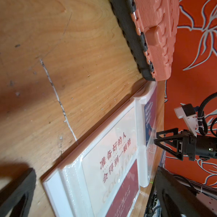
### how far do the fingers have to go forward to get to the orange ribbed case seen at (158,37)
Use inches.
~5.5 inches

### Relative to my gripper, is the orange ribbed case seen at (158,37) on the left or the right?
right

